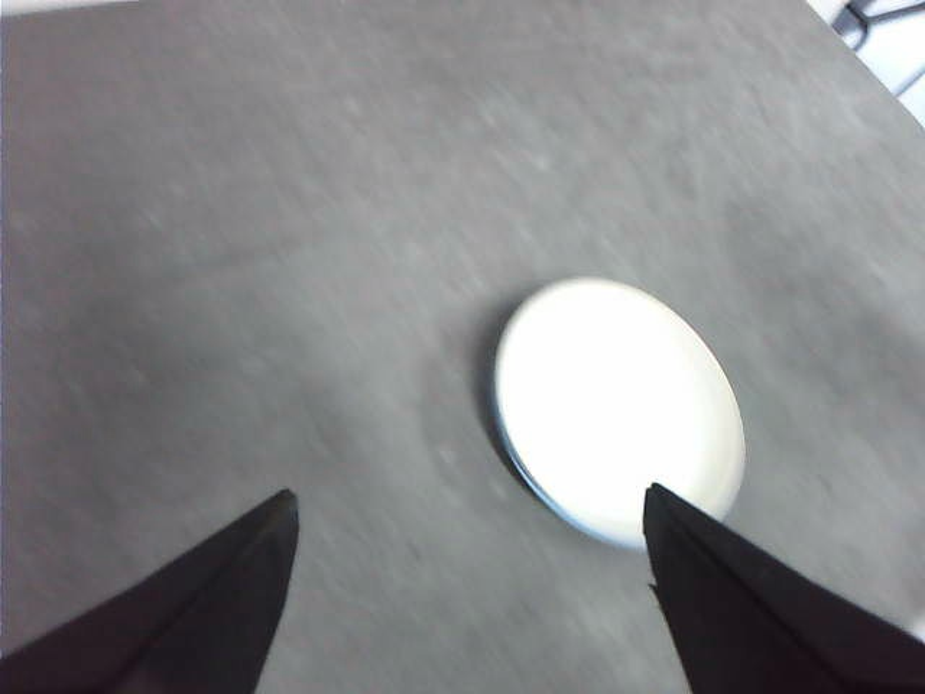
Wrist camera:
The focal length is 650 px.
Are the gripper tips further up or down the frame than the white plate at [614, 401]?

Down

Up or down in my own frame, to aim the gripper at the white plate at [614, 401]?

Down

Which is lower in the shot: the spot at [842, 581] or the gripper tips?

The spot at [842, 581]

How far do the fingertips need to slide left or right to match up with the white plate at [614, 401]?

Right by 11.1 cm

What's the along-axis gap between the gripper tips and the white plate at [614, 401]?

36.6 cm

